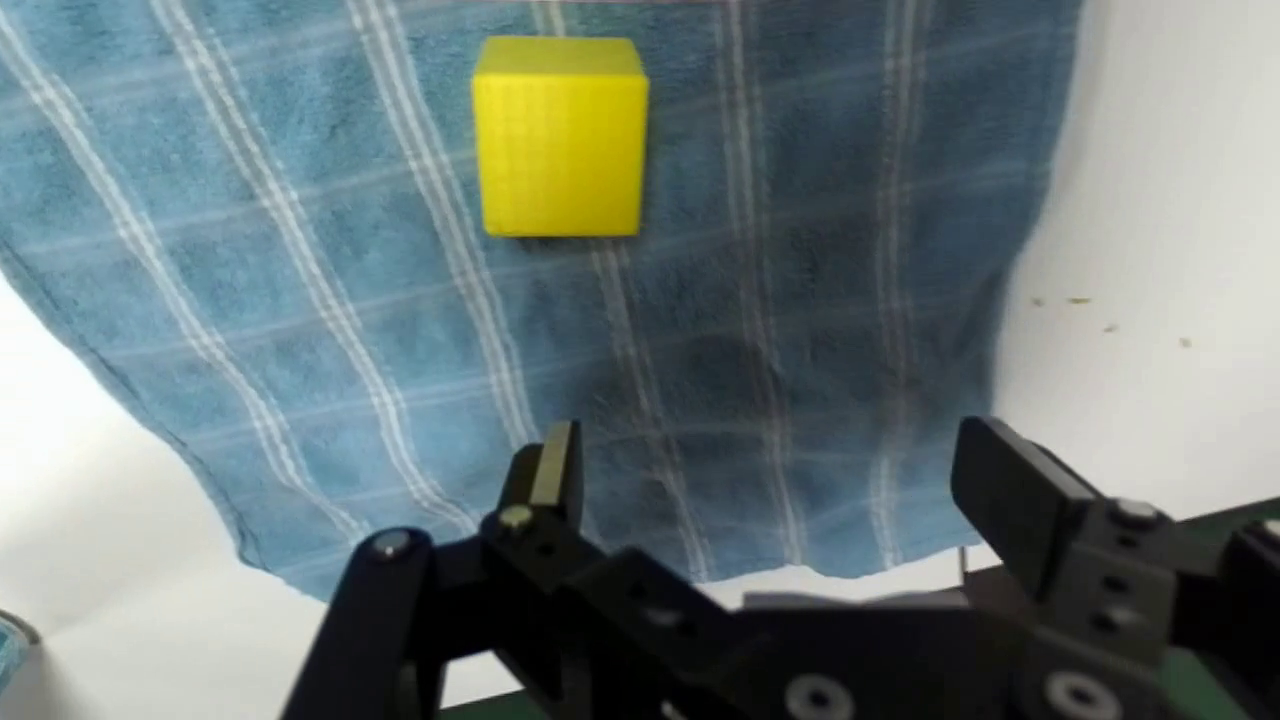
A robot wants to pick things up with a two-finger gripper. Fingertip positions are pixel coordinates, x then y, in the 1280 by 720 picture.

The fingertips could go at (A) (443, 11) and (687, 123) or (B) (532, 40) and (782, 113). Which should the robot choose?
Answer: A

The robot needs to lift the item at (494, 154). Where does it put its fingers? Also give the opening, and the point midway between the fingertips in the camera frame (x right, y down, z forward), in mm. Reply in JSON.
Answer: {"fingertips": [[453, 128], [667, 128]], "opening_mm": 71, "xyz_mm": [-23, -77, 228]}

